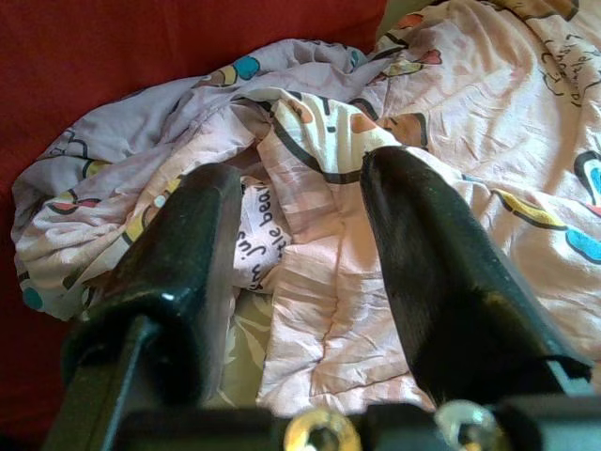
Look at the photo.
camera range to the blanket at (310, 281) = 332mm
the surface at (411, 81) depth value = 521mm
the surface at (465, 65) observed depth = 535mm
